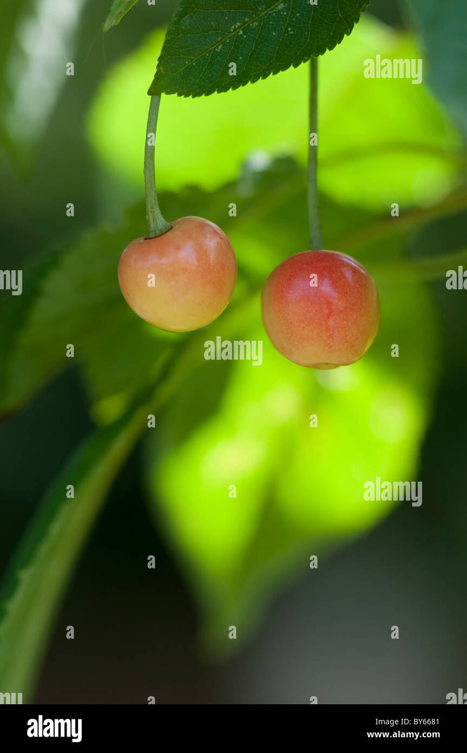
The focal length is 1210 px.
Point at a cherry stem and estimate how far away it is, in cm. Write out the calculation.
Pixel: (314, 161)
Endpoints: (312, 57), (314, 248)
Span in pixels = sqrt((314 - 312)^2 + (248 - 57)^2) = 191 px
True span ≈ 3.2 cm
Depth = focal length * true span / span in pixels = 1210 * 3.2 / 191 = 20.3 cm
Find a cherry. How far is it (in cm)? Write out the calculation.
Pixel: (321, 309)
Endpoints: (279, 264), (363, 353)
Span in pixels = sqrt((363 - 279)^2 + (353 - 264)^2) = 122 px
True span ≈ 2.0 cm
Depth = focal length * true span / span in pixels = 1210 * 2.0 / 122 = 19.8 cm
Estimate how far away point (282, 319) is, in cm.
20.1
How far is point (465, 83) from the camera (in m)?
0.205
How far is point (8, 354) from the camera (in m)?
0.295
